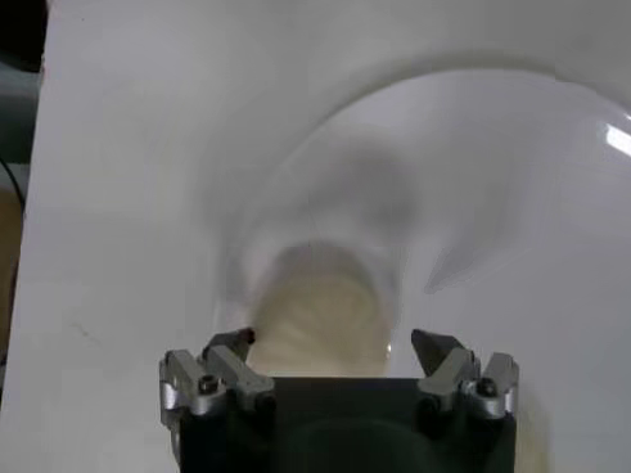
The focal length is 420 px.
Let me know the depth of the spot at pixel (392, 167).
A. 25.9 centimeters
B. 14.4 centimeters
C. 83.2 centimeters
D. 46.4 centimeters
A. 25.9 centimeters
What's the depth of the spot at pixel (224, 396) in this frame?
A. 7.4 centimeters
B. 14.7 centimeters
B. 14.7 centimeters
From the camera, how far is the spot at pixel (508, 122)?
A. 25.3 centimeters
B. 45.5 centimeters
A. 25.3 centimeters
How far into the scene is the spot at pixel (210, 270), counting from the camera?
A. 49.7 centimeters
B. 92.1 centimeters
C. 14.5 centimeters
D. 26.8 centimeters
D. 26.8 centimeters
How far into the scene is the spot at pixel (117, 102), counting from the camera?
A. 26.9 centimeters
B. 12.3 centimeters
A. 26.9 centimeters
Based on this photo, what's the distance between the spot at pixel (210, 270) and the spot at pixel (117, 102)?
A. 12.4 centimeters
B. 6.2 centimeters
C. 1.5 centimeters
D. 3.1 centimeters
A. 12.4 centimeters
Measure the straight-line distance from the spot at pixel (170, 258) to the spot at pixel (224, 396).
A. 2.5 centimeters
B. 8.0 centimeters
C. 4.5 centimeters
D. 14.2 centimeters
D. 14.2 centimeters
